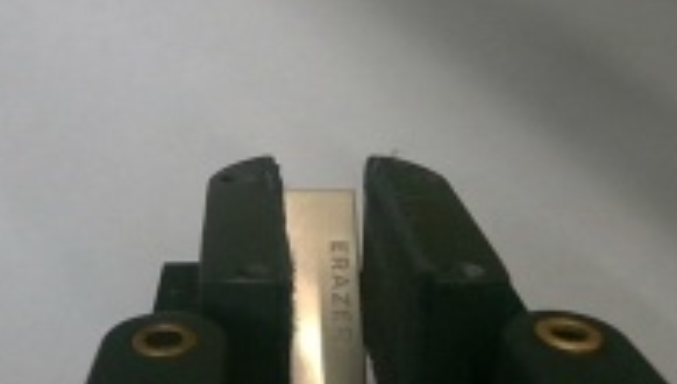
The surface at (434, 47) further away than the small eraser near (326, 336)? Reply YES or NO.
YES
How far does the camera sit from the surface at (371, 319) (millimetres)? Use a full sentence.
The surface at (371, 319) has a depth from the camera of 99mm.
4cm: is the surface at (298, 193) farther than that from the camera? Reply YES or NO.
YES
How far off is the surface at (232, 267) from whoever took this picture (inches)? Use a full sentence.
The camera is separated from the surface at (232, 267) by 3.2in.
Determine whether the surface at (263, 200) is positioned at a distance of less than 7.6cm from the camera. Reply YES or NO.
NO
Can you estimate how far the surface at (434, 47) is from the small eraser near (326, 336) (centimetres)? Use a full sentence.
Measured point to point, the small eraser near (326, 336) and the surface at (434, 47) are 8.7cm apart.
